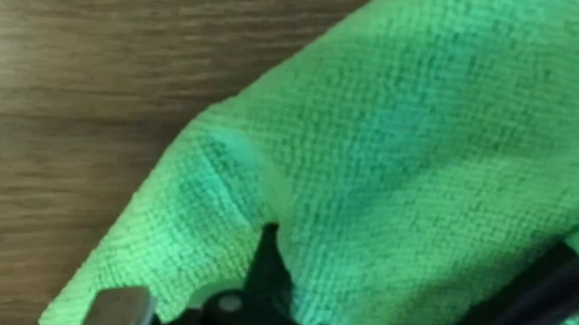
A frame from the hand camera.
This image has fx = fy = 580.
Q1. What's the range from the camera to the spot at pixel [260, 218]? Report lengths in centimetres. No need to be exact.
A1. The spot at pixel [260, 218] has a depth from the camera of 15 centimetres.

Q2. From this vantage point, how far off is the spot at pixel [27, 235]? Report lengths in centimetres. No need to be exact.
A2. Measured from the camera, the spot at pixel [27, 235] is 21 centimetres away.

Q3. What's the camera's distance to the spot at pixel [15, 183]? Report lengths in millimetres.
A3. In camera coordinates, the spot at pixel [15, 183] has a depth of 208 millimetres.

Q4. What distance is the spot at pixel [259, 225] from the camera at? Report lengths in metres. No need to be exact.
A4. Along the camera's viewing axis, the spot at pixel [259, 225] is 0.15 metres out.

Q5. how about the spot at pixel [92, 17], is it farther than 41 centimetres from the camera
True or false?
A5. False

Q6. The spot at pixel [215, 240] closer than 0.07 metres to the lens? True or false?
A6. False

